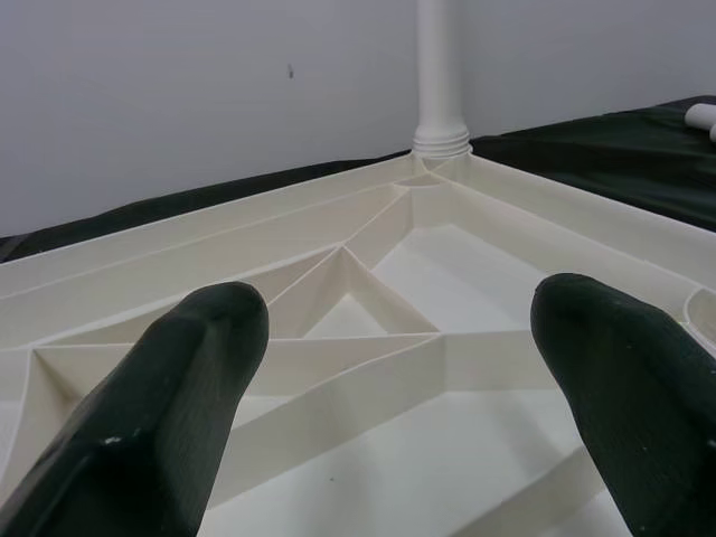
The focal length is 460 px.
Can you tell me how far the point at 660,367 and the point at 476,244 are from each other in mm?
265

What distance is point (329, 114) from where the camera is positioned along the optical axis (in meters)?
0.476

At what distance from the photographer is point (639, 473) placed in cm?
6.8

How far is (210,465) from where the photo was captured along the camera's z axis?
0.248 feet

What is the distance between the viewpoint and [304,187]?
35.8 cm

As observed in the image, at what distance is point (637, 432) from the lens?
68 millimetres

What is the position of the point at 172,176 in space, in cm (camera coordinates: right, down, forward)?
(-19.4, -9.6, 45.9)

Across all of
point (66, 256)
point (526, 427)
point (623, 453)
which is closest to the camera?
point (623, 453)

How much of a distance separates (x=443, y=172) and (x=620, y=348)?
320mm

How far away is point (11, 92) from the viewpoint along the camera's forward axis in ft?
1.291

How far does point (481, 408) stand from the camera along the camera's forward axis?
0.192 metres

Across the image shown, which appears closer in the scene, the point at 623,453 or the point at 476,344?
the point at 623,453

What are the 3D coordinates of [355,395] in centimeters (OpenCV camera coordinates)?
(-0.4, 5.1, 18.8)

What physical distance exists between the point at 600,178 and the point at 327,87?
27.5cm

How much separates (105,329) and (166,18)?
31.3 centimetres

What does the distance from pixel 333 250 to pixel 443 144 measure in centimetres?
16.6

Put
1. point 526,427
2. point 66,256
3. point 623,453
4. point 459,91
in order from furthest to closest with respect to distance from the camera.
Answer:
point 459,91 → point 66,256 → point 526,427 → point 623,453

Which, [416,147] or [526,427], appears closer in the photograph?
[526,427]

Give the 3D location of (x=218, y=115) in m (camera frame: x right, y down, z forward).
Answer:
(-0.144, -0.154, 0.448)

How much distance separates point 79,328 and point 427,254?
22.3 cm

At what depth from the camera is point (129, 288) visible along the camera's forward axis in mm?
284

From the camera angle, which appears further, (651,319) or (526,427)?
(526,427)

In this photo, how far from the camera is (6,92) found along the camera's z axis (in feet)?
1.286
